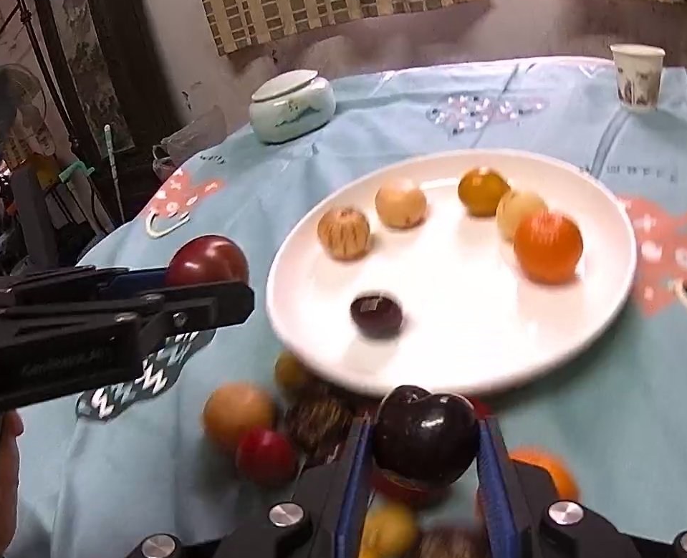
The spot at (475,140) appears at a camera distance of 475 mm.
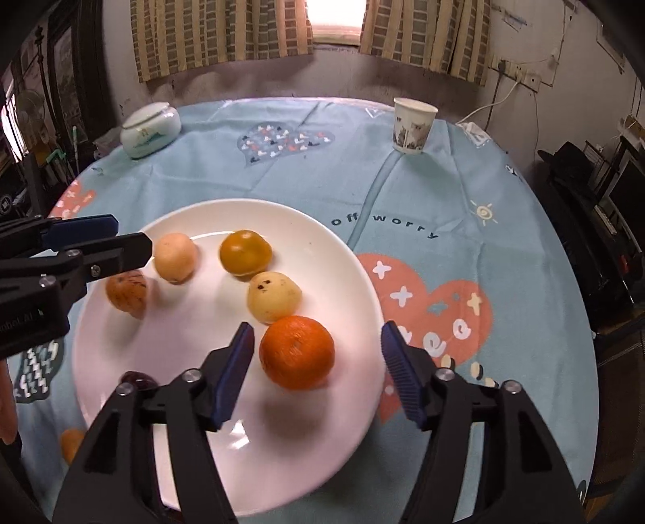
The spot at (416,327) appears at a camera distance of 183 mm.
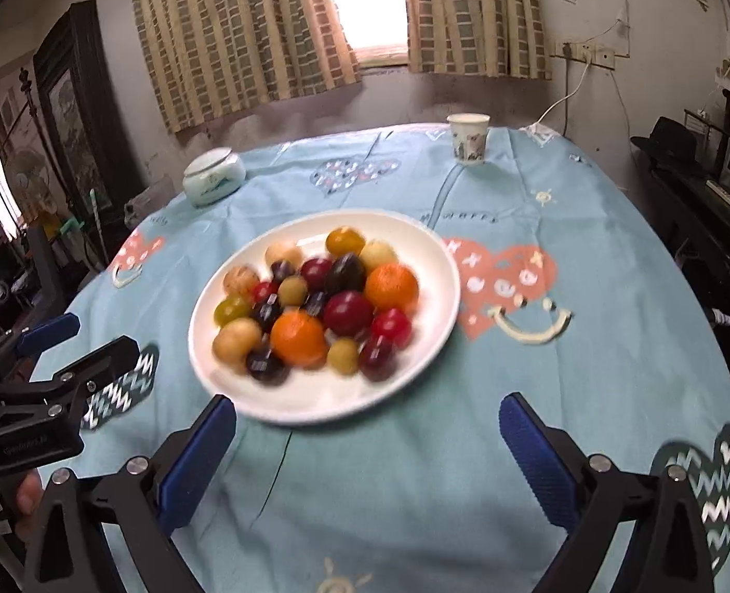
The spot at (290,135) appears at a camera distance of 1169 mm.
